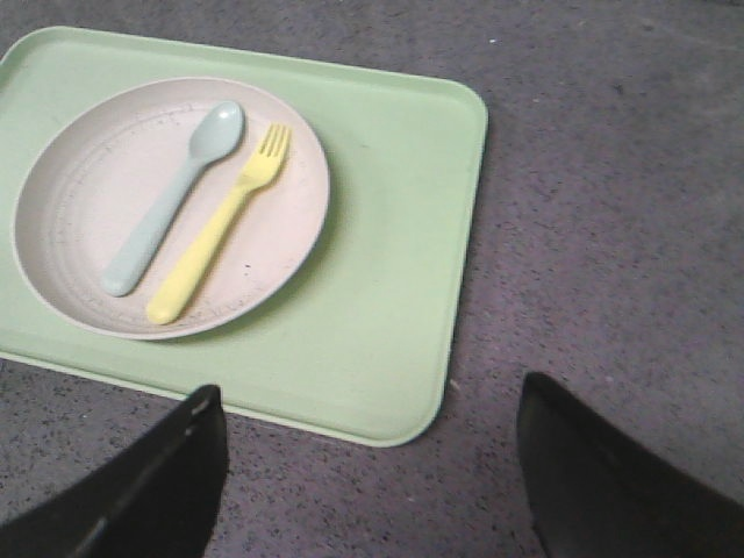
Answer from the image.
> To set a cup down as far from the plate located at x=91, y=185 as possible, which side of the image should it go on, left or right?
right
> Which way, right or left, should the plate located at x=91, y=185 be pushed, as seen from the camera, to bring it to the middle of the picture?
right
